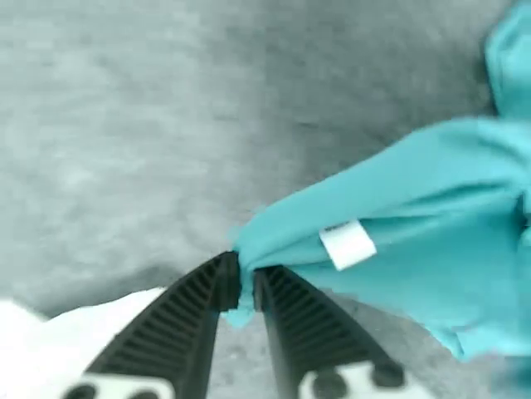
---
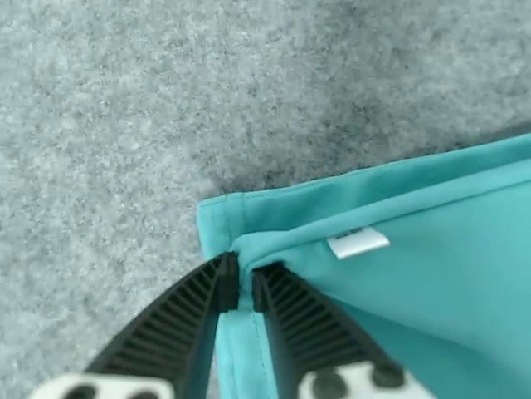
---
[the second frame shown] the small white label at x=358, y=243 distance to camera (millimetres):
120
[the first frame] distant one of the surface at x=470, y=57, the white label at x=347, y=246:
surface at x=470, y=57
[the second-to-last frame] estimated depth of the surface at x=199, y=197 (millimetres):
204
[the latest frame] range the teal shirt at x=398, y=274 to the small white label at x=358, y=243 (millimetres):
20
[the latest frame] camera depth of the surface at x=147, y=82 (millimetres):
154
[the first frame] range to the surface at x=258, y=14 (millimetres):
177
